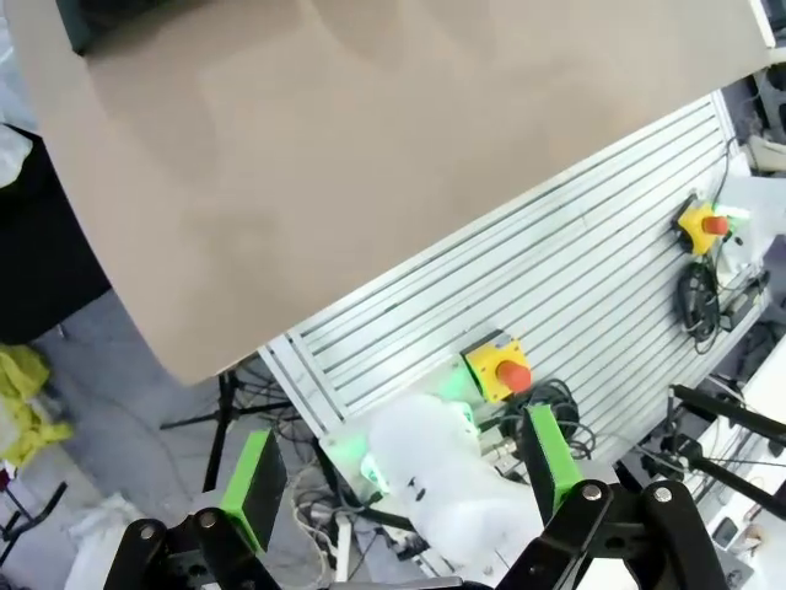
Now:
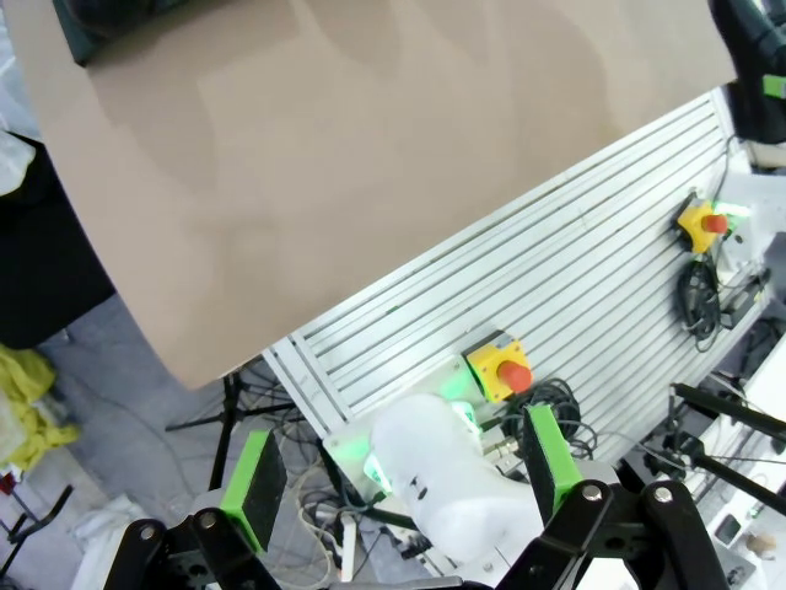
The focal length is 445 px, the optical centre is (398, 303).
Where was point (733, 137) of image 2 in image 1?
[733, 139]
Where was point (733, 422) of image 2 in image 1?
[731, 424]
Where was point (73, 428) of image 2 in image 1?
[67, 425]
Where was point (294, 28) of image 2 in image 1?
[295, 21]
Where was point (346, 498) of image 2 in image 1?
[342, 498]
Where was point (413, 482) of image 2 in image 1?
[411, 483]
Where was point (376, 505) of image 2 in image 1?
[372, 506]
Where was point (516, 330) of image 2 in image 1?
[515, 329]
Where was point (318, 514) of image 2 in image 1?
[313, 514]
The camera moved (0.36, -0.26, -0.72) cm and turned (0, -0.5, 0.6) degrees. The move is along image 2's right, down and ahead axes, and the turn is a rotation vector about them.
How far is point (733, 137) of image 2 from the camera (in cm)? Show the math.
Match in image 1: (733, 139)
Lens distortion: too large to triangulate
Estimated depth ~ 75.3 cm
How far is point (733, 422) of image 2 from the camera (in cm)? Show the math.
Match in image 1: (731, 424)
Lens distortion: too large to triangulate
Estimated depth ~ 76.6 cm
